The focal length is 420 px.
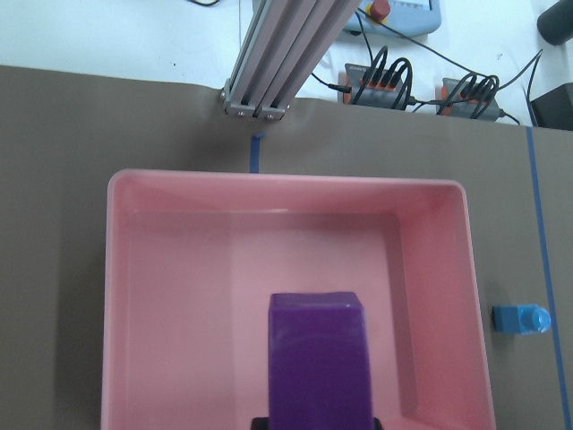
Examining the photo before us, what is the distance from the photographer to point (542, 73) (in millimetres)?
777

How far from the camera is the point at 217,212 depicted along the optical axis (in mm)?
431

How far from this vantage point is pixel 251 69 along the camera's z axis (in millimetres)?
367

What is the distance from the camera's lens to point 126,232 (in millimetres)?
396

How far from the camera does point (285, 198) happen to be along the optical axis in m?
0.407

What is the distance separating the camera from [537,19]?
80.1 cm

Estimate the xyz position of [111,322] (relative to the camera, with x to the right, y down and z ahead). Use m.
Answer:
(-0.124, 0.075, 0.295)

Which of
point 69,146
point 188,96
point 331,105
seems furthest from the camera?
point 331,105

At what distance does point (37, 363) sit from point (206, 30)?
1.520 feet

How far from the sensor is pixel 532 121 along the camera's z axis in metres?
0.745

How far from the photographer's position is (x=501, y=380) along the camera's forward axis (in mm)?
501

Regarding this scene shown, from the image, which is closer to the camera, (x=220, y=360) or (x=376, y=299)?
(x=220, y=360)

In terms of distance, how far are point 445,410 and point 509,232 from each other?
10.04 inches

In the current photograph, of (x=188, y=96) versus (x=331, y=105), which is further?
(x=331, y=105)

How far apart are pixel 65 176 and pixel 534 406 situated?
0.592 meters

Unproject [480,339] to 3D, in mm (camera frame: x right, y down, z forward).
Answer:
(178, 113, 383)

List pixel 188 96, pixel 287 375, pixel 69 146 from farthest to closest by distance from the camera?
pixel 188 96, pixel 69 146, pixel 287 375

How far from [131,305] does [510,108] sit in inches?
27.47

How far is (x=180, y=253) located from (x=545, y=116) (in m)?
0.686

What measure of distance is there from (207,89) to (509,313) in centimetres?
43.6

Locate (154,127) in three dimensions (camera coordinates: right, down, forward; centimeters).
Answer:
(-13.7, -9.3, 43.0)

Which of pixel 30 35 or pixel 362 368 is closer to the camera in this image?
pixel 362 368

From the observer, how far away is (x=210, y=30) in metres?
0.588
